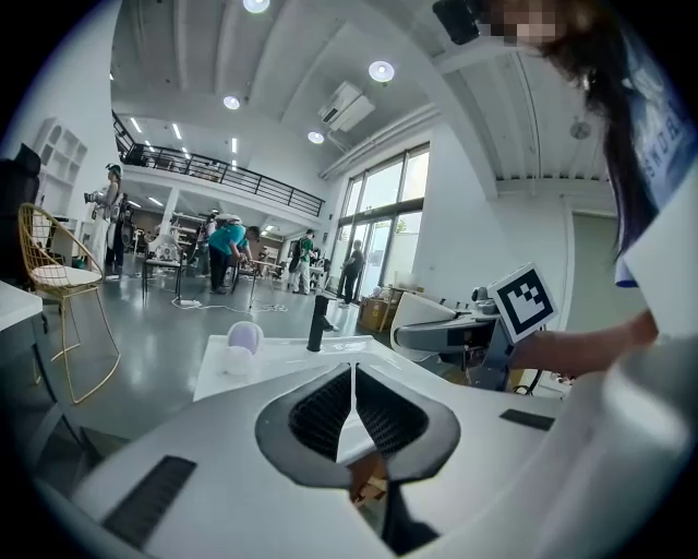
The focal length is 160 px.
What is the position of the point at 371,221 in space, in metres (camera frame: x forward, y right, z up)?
(4.323, 0.555, 1.651)

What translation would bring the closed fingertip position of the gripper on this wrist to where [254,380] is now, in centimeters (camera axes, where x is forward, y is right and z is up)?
(18.6, -21.6, -16.0)

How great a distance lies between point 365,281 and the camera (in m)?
4.23

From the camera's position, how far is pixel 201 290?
2.10 m

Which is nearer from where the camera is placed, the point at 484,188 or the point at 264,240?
the point at 484,188

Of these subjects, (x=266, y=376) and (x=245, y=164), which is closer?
(x=266, y=376)

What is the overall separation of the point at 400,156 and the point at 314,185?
3.60 metres

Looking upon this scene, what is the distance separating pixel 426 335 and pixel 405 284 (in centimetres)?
233.7

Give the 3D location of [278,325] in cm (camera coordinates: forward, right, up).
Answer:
(179.8, -84.1, -51.6)

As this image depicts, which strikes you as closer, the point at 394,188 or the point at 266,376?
the point at 266,376

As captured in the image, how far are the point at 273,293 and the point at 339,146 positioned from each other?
515.1 cm

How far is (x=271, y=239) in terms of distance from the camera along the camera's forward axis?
7.11 meters

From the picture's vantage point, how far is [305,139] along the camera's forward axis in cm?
492.5

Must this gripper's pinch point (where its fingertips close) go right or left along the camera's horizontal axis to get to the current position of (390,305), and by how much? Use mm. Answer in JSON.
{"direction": "right", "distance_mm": 616}

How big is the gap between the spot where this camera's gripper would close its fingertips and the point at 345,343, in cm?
52.2

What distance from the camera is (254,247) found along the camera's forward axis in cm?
683.1

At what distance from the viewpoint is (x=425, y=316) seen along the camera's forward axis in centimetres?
19.2

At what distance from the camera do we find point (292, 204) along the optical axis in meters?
5.74

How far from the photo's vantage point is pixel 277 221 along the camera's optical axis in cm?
605.0

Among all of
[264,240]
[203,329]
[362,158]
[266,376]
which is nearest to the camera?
[266,376]

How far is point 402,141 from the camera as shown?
3.41 m

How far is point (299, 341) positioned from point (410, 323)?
1.397 ft

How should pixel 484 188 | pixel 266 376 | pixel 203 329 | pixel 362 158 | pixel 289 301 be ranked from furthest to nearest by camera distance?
pixel 362 158 → pixel 289 301 → pixel 484 188 → pixel 203 329 → pixel 266 376

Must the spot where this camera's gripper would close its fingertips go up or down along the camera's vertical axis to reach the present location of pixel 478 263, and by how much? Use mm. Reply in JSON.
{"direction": "up", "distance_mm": 313}

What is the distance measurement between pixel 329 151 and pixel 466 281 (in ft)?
21.23

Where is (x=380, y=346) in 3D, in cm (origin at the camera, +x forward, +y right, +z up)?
(63.9, 11.8, -26.4)

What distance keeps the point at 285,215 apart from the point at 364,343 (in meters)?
6.04
